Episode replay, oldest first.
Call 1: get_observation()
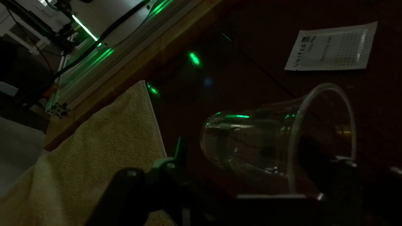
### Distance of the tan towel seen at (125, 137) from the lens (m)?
roughly 0.364 m

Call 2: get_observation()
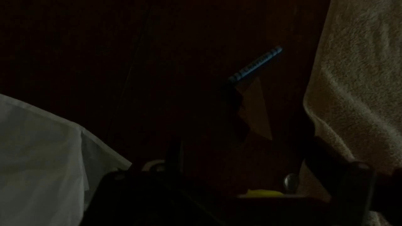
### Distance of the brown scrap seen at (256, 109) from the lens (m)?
roughly 0.215 m

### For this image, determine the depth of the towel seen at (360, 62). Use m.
roughly 0.274 m

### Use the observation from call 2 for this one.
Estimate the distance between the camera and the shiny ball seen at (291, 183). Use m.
roughly 0.246 m

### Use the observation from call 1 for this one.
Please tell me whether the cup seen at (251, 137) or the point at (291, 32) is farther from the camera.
the point at (291, 32)

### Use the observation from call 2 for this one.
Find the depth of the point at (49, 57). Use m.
roughly 0.198 m

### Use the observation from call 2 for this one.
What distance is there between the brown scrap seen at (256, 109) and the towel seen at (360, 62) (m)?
roughly 0.161 m

